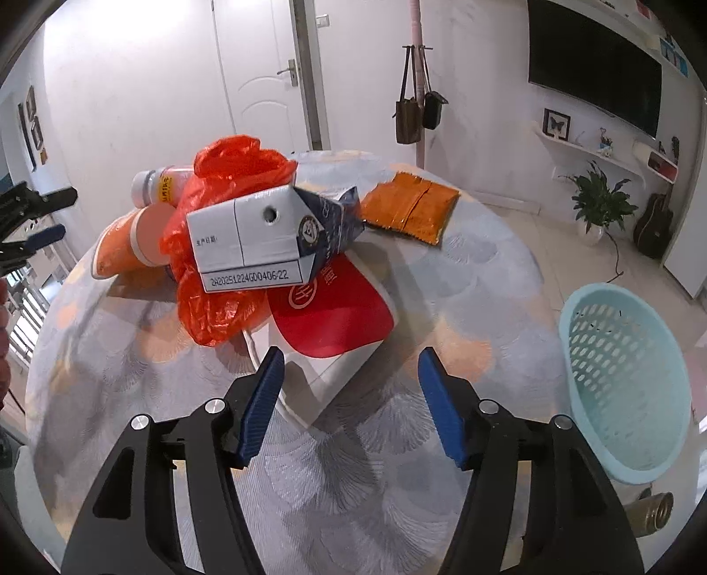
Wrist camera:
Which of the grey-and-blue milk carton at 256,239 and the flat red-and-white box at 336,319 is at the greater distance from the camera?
The flat red-and-white box.

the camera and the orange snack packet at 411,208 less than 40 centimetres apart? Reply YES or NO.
YES.

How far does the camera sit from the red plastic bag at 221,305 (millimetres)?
127 millimetres.

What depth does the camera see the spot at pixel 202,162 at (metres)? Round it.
0.12 metres.

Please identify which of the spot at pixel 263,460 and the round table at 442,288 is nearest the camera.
The spot at pixel 263,460.

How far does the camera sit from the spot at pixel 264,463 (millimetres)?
105 millimetres.

